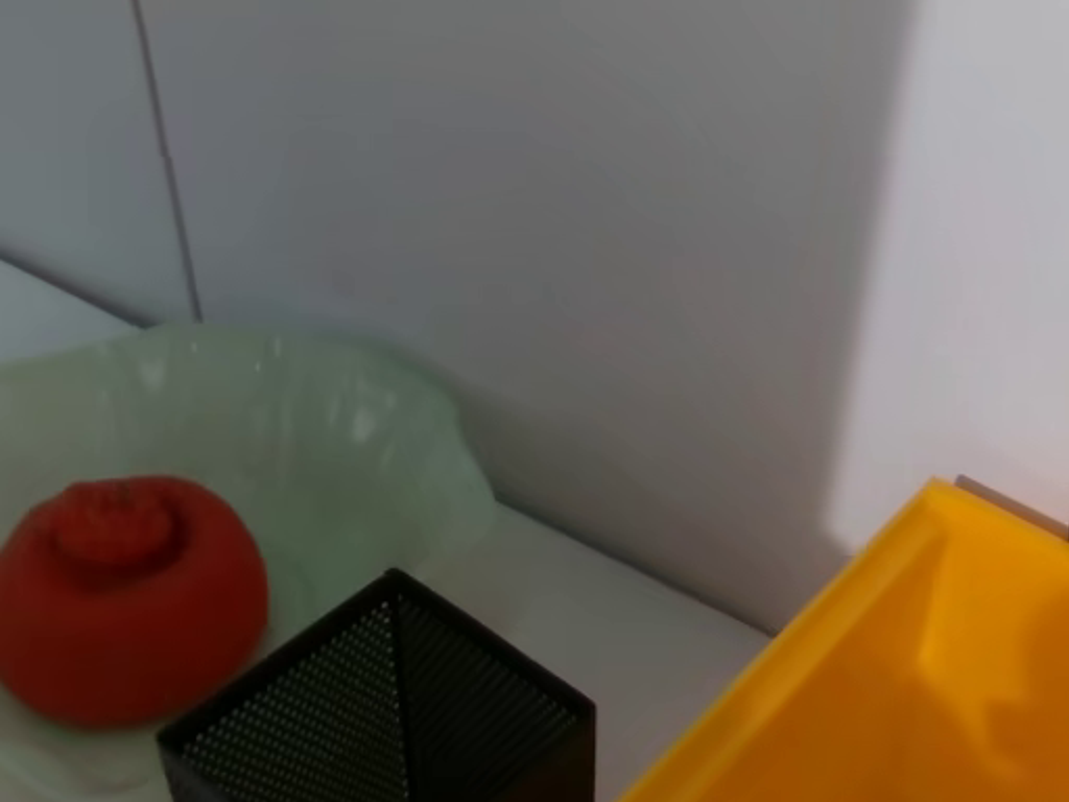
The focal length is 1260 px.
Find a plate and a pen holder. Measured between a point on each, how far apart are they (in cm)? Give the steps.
Plate: at (314, 431), depth ≈ 50.0 cm
Pen holder: at (378, 755), depth ≈ 35.6 cm
Gap across the image ≈ 10.5 cm
Depth gap = 50.0 - 35.6 = 14.4 cm
Straight-line distance = √(gap across the image² + depth gap²) = √(10.5² + 14.4²) = 17.8 cm
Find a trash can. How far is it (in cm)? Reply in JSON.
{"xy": [940, 725], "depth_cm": 40.2}
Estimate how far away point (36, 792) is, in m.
0.393
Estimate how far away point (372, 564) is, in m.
0.472
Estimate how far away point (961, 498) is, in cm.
36.3
